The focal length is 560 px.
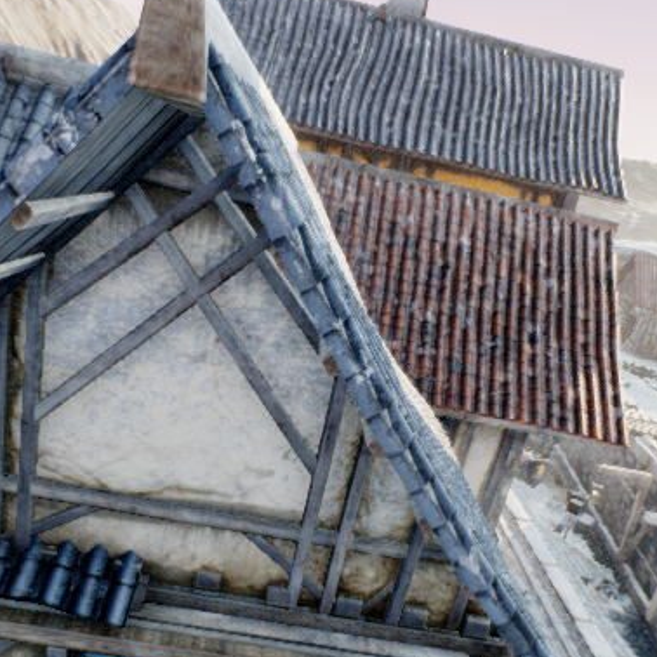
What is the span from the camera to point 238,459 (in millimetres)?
3074

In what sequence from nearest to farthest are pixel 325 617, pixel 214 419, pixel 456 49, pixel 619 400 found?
pixel 214 419 < pixel 325 617 < pixel 619 400 < pixel 456 49

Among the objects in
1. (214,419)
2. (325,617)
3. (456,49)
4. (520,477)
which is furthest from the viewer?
(520,477)

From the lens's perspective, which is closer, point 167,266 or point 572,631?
point 167,266

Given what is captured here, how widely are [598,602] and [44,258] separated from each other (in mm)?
17153

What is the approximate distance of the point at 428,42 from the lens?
1353 cm

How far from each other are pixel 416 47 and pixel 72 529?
43.5 feet

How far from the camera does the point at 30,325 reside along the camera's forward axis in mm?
2822

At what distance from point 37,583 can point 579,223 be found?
9344 mm

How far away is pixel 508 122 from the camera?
13.0m

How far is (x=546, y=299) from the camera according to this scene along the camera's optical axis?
885cm

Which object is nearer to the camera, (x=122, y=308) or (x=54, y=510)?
(x=122, y=308)

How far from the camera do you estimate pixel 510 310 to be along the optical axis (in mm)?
8643

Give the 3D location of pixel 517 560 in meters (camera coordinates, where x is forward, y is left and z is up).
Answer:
(10.43, -3.63, -4.48)

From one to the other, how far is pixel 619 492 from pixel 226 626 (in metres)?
19.1

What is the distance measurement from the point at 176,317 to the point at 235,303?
1.01 feet

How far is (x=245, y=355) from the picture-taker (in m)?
2.88

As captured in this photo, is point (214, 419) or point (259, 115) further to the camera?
point (214, 419)

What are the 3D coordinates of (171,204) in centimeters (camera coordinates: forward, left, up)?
(272, 76, 59)

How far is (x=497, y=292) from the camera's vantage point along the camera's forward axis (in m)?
8.72

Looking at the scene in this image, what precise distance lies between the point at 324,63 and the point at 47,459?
11902 mm

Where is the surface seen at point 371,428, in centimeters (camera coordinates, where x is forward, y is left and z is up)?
(220, -17, -40)

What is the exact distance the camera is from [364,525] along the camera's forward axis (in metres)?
3.19
